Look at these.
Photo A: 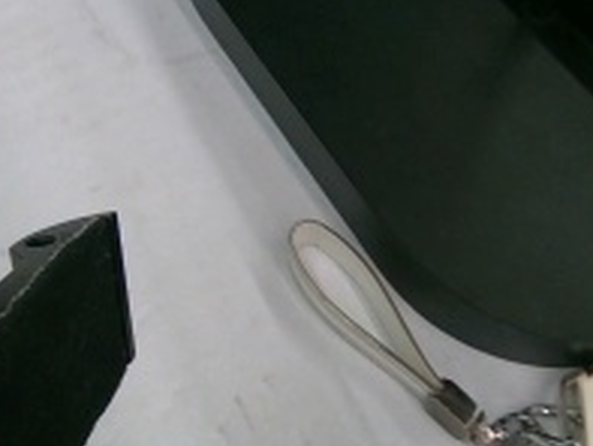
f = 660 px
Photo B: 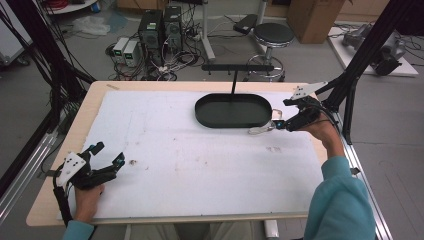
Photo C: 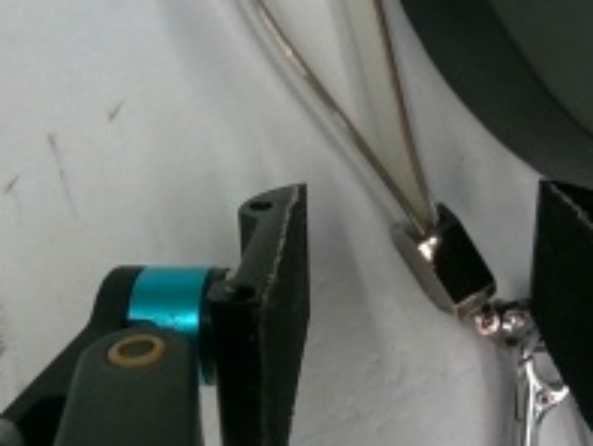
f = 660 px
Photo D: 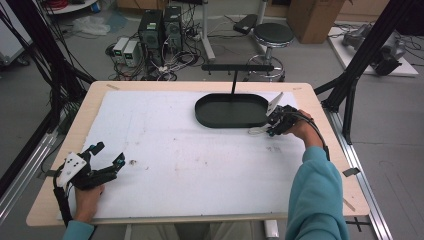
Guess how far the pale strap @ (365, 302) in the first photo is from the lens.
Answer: 23.3 centimeters
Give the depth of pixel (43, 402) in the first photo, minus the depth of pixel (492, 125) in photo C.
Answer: -4.2 centimeters
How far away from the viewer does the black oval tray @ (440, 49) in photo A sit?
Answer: 28.8 centimeters
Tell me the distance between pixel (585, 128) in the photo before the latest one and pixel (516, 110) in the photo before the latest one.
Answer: 1.4 centimeters
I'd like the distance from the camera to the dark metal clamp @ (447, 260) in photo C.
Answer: 10.5 centimeters
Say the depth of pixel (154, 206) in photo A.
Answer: 24.9 centimeters
